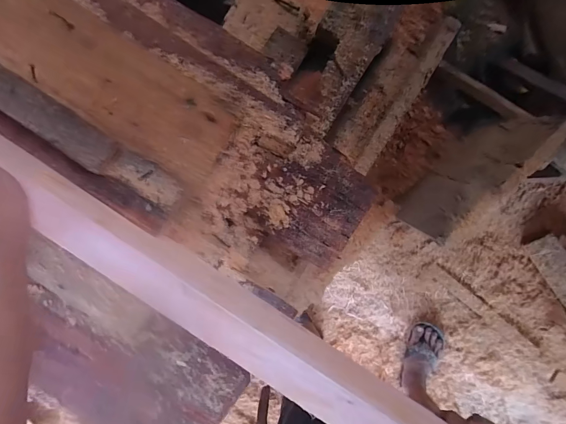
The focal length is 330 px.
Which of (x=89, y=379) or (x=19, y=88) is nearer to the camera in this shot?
(x=19, y=88)

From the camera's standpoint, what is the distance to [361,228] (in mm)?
656

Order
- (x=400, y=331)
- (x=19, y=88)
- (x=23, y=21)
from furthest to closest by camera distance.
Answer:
1. (x=400, y=331)
2. (x=23, y=21)
3. (x=19, y=88)

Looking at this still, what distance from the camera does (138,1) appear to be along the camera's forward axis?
460 millimetres

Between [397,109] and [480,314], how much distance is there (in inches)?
31.67

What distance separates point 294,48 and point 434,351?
3.200ft

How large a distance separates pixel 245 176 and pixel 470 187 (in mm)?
419

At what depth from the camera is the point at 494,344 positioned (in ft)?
3.375

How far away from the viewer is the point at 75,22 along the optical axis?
1.461ft

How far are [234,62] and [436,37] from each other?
0.320 meters

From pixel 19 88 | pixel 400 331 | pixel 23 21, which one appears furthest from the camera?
pixel 400 331

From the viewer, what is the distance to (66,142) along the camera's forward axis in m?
0.392

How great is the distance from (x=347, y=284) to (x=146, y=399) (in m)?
0.672

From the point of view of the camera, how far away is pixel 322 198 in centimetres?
47.4

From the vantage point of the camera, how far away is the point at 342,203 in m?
0.474

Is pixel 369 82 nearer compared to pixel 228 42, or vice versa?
pixel 228 42

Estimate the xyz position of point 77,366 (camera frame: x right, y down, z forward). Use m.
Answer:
(-0.308, 0.231, 0.496)

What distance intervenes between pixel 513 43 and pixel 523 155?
0.925 ft

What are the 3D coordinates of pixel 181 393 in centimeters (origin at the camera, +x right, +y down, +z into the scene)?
(-14.9, 26.7, 48.8)

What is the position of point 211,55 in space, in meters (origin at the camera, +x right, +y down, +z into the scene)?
(-0.100, -0.218, 0.461)

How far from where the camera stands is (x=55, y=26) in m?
0.441

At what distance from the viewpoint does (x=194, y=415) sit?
49.0 cm

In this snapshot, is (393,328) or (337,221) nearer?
(337,221)
